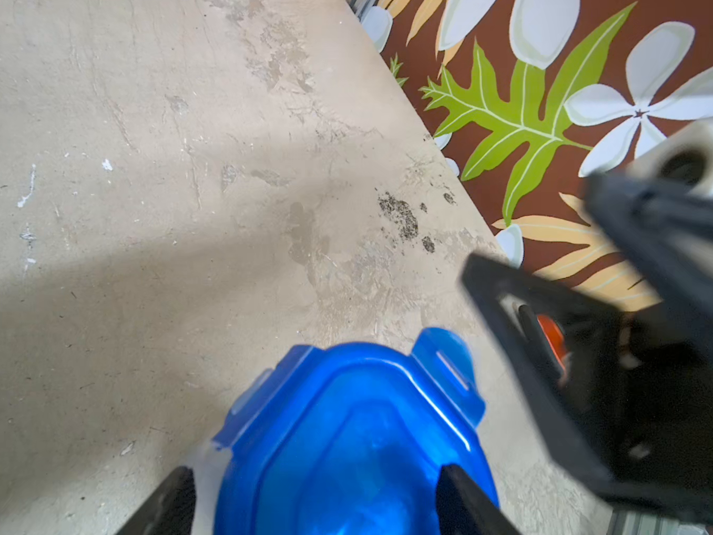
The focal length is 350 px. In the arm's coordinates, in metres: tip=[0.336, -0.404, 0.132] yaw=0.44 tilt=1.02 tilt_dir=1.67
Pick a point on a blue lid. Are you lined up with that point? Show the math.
Blue lid: at (344, 429)
Spot straight below the gripper: (319, 487)
Gap right in the image ≈ 0.001 m
Gap up in the image ≈ 0.013 m
Image right, in the arm's axes = (cos(yaw), sin(yaw)) = (cos(0.44), sin(0.44)) = (0.905, 0.426)
Image up, in the arm's axes = (-sin(yaw), cos(yaw)) = (-0.426, 0.905)
Move = gap right × image right + gap up × image up = 0.001 × (0.905, 0.426) + 0.013 × (-0.426, 0.905) = (-0.005, 0.012) m
New position = tip + move = (0.336, -0.404) + (-0.005, 0.012) = (0.331, -0.392) m
Length of the move = √((-0.005)² + 0.012²) = 0.013 m
Lined up (within 0.02 m)? 0.013 < 0.02, so yes
